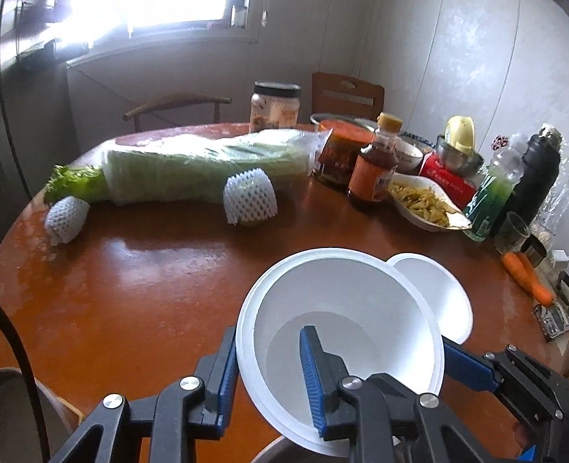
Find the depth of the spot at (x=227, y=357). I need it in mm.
I'd say 89 millimeters.

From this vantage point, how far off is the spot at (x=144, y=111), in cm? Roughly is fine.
94 centimeters, roughly.

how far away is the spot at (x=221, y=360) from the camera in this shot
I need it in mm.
Around 87 millimeters.

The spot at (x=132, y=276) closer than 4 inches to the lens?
no

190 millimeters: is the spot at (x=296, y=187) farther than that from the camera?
yes

